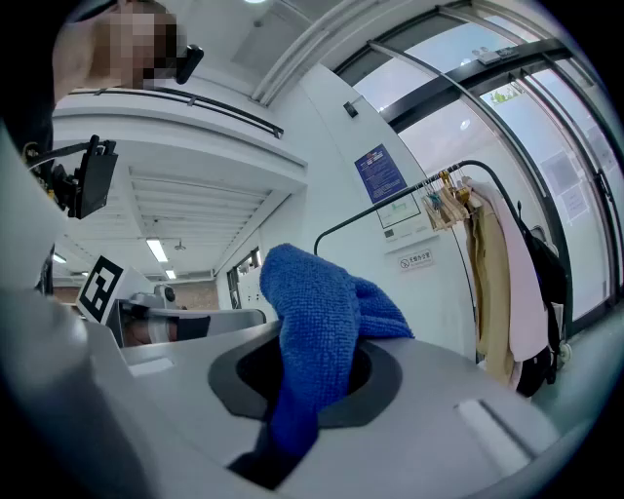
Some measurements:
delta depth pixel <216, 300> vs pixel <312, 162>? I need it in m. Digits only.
3.49
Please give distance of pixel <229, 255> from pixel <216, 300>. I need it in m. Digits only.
2.86
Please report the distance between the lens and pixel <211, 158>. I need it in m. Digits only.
0.97
